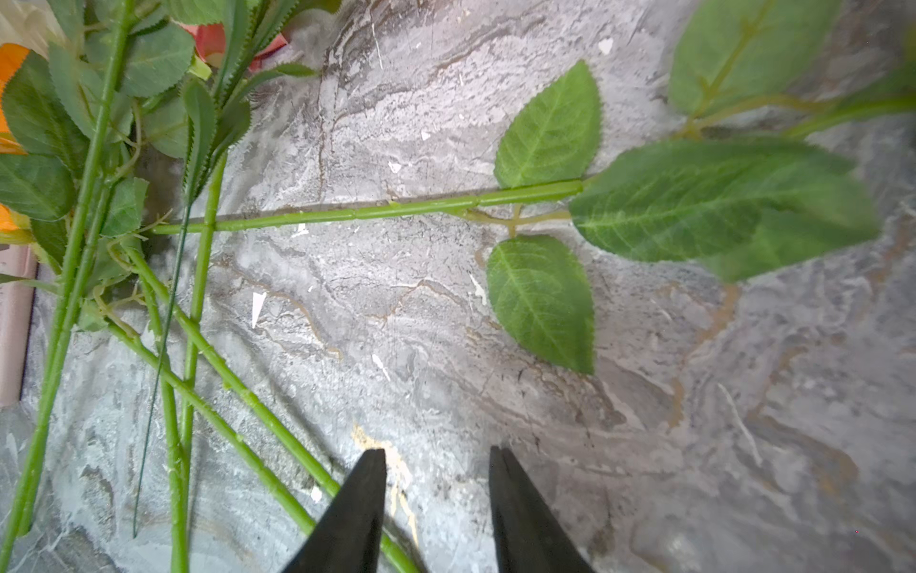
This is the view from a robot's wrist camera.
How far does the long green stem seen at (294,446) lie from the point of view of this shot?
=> 5.8 in.
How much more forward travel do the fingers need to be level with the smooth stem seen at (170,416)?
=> 2.5 in.
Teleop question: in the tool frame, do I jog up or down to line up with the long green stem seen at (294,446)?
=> Down.
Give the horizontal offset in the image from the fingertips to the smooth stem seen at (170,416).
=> Left: 5.9 in.
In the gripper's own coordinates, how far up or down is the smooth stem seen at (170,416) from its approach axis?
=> Down: 2.1 in.
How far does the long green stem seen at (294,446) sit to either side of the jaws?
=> Left: 2.7 in.
